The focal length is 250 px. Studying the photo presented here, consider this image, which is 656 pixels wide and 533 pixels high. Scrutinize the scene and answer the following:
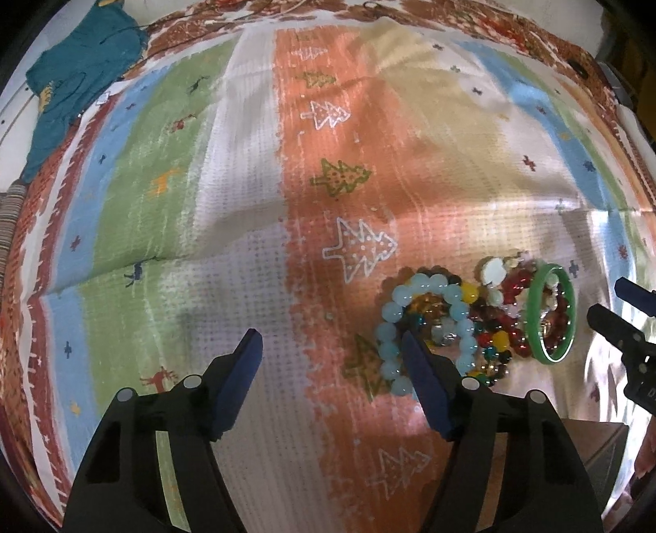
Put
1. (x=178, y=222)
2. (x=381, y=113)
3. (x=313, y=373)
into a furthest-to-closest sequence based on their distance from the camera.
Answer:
(x=381, y=113) > (x=178, y=222) > (x=313, y=373)

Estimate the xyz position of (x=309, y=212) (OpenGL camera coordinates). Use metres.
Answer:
(-0.014, 0.034, -0.146)

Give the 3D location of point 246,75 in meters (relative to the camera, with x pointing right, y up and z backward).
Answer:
(-0.097, 0.219, -0.208)

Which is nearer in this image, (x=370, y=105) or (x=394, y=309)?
(x=394, y=309)

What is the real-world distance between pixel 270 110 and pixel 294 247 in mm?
142

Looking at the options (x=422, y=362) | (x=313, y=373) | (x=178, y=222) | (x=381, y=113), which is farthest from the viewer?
(x=381, y=113)

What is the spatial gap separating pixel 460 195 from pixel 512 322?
9.4 centimetres

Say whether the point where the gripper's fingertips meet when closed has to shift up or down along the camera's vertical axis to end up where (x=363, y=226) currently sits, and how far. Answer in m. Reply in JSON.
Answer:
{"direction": "up", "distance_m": 0.060}

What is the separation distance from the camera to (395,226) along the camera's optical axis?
142 mm

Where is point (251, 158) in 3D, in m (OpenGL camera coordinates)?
(-0.062, 0.085, -0.172)

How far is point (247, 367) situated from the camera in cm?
9.2

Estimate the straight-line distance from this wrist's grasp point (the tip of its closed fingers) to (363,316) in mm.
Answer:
22

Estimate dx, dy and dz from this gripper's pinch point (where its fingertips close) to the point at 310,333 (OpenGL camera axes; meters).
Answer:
(-0.012, 0.000, -0.004)

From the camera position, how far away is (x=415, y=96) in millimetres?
197

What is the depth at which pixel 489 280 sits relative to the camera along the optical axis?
0.142 m

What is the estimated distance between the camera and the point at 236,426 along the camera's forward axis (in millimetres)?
114

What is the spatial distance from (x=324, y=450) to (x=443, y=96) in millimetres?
317

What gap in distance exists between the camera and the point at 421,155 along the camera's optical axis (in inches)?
6.74

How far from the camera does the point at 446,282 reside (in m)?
0.137

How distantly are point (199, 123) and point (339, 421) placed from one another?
26.6cm

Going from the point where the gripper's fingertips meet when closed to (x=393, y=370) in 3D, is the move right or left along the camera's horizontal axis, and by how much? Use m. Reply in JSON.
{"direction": "right", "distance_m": 0.034}

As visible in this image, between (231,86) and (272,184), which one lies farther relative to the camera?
(231,86)

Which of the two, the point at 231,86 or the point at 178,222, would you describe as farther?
the point at 231,86

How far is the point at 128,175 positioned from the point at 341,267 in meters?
0.223

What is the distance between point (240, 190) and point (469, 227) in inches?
6.28

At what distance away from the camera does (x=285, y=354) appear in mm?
130

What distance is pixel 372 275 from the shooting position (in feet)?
0.472
